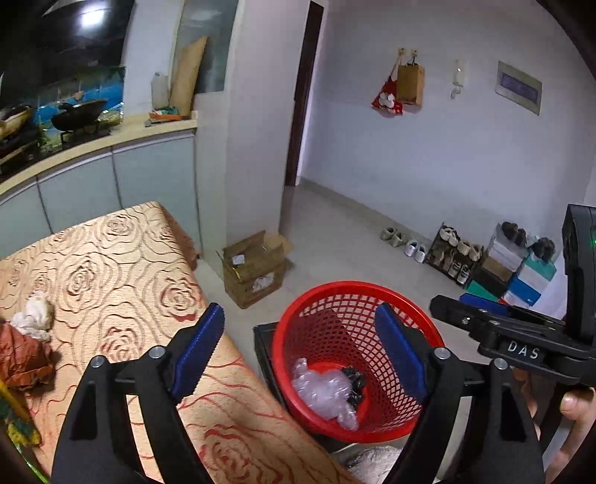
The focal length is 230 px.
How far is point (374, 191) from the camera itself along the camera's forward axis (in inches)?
74.72

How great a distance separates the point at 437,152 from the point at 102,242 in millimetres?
1877

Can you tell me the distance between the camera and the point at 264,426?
0.453 ft

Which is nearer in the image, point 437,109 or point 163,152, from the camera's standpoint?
point 163,152

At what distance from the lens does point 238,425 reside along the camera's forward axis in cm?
13.5

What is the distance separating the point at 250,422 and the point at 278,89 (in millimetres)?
958

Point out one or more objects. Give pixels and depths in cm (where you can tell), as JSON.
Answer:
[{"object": "table", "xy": [123, 261], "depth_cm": 25.3}, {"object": "red mesh basket", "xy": [294, 324]}, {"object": "brown-orange crumpled wrapper", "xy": [24, 359]}, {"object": "white crumpled wad", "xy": [34, 315]}]

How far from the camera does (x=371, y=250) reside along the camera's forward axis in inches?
62.53

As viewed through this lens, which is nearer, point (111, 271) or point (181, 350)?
point (181, 350)

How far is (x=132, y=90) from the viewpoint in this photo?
32.74 inches

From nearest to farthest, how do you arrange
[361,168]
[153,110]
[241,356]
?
1. [241,356]
2. [153,110]
3. [361,168]

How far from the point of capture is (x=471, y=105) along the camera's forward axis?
3.358 ft

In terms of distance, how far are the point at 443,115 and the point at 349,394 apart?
1.789 meters

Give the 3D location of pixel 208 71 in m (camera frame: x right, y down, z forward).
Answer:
(-0.361, -0.713, 0.677)

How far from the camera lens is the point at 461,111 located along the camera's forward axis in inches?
43.32

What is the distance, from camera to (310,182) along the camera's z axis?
7.671 ft

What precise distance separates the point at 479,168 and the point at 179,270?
5.914ft

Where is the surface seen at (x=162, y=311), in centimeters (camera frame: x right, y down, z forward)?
(-14.4, 6.9, 20.8)
